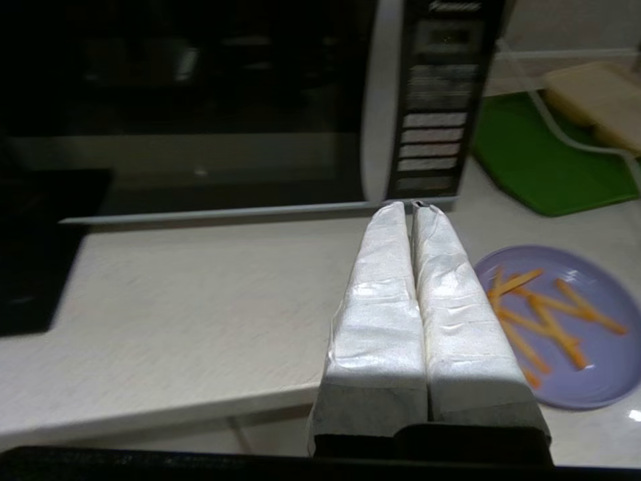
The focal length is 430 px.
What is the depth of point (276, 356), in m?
0.433
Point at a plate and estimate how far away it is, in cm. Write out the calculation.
Location: (591, 388)
Opposite edges: (536, 246), (612, 402)
Span in the image = √((612 - 536)² + (402 - 246)²) = 174 px
Real span ≈ 18.1 cm
Distance from the camera = focal length · real span / span in the image = 430 · 18.1 / 174 = 44.7 cm
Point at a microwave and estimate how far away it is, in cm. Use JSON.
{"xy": [250, 107], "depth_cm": 42.9}
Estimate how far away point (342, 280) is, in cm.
49.2
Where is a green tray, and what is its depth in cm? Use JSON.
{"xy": [565, 181], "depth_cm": 60.4}
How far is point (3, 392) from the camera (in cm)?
40.2
